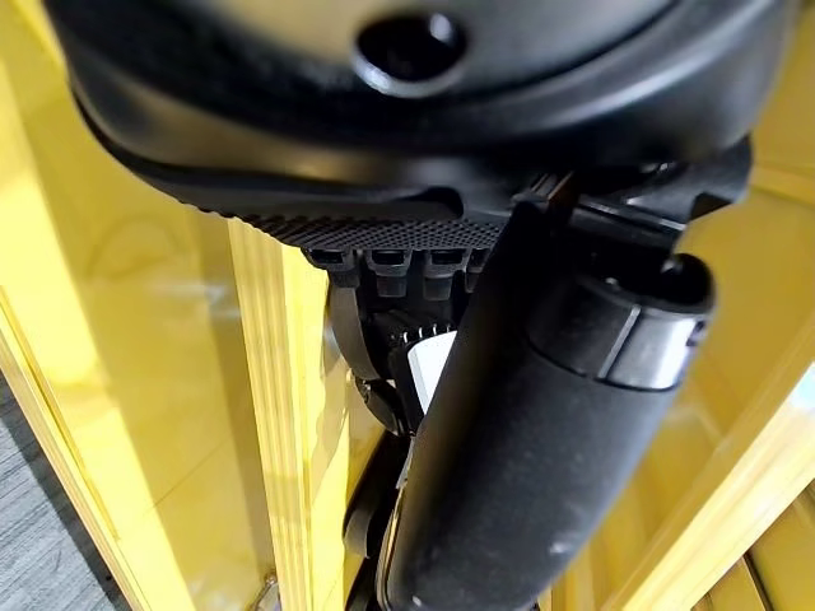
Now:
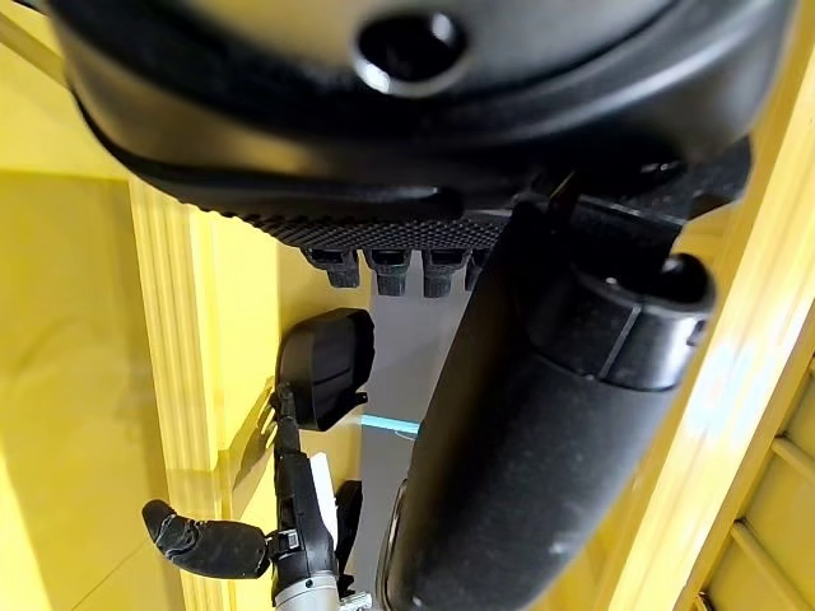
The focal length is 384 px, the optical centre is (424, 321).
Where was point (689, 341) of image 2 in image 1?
on the gripper
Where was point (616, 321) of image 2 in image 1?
on the gripper
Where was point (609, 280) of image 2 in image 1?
on the gripper
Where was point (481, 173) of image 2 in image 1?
on the gripper
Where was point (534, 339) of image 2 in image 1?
on the gripper
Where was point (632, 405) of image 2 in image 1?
on the gripper
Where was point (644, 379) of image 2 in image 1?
on the gripper
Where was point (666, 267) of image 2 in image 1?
on the gripper
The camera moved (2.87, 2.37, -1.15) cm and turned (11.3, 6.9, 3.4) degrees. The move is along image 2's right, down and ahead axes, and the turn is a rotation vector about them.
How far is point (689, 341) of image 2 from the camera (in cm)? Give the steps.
Match in image 1: it moves with the camera, so can't triangulate
Depth ≈ 5.8 cm
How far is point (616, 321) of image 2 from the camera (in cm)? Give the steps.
Match in image 1: it moves with the camera, so can't triangulate
Depth ≈ 5.5 cm
